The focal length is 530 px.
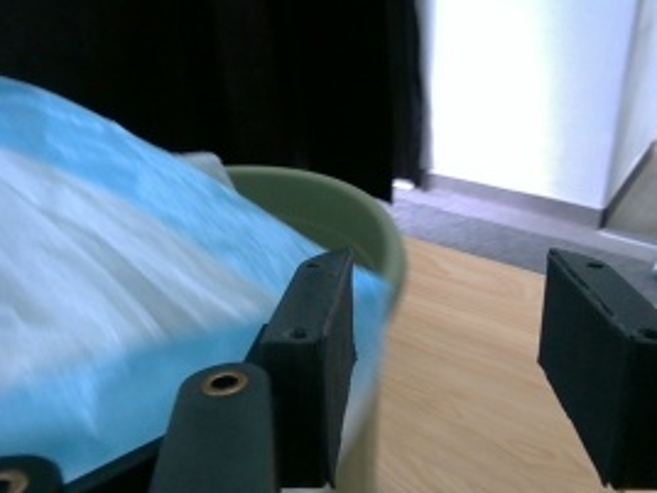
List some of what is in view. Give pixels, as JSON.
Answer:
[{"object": "bag", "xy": [35, 273]}]

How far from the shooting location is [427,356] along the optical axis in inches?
17.99

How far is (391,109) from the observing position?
5.138 feet

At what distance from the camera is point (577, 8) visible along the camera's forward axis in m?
1.505

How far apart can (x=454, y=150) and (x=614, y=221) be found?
2.087 ft

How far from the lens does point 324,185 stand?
12.41 inches

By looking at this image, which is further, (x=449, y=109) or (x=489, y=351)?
(x=449, y=109)

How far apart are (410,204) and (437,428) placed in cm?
176.2

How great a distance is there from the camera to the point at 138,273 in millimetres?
166

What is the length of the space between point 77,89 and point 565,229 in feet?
4.930

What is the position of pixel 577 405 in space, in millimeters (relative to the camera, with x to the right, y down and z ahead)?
(41, 26, 82)

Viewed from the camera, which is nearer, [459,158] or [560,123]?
[560,123]

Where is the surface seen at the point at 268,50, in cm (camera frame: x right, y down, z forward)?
(-16.9, -57.7, 162.2)

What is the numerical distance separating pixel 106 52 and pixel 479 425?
126.0 centimetres

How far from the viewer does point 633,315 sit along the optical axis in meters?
0.071

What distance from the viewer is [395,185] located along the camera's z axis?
2232 millimetres

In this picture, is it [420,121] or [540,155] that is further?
[420,121]

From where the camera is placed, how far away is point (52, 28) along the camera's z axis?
1.221 m
